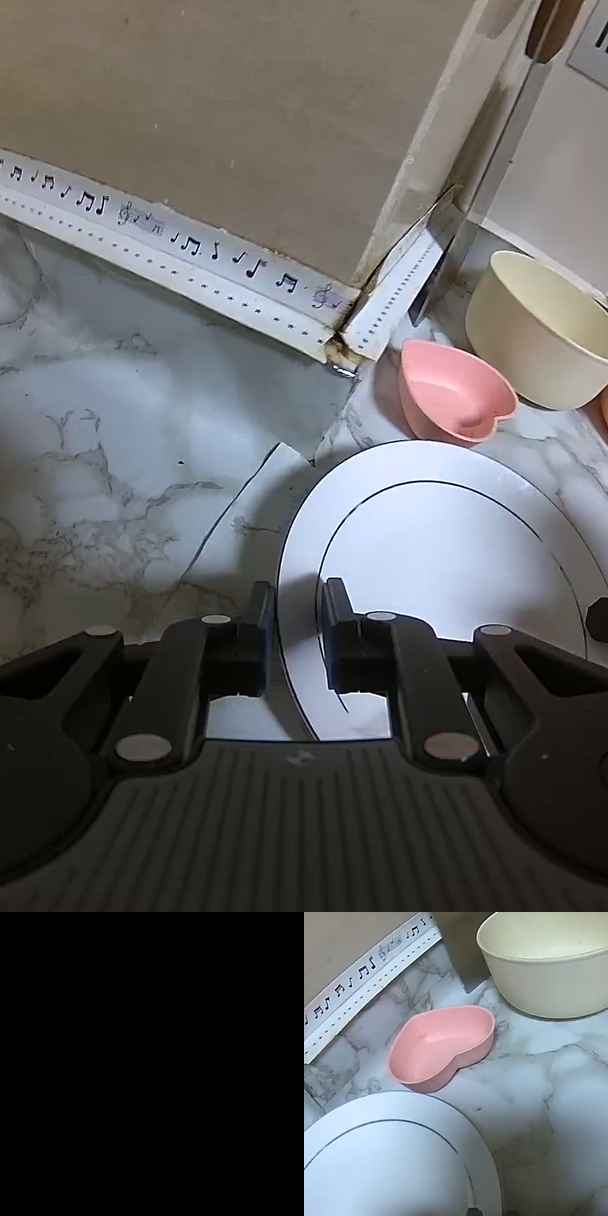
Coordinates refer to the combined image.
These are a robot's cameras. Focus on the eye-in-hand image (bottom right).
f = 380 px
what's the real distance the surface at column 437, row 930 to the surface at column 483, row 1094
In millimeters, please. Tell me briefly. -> Roughly 146mm in a straight line.
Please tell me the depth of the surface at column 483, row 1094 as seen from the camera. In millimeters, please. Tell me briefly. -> 238mm, roughly.
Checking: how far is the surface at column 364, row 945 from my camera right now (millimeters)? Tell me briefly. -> I'd say 264mm.
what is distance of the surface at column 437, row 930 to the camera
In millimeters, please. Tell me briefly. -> 298mm from the camera.
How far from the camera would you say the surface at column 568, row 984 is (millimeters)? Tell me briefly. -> Roughly 227mm.
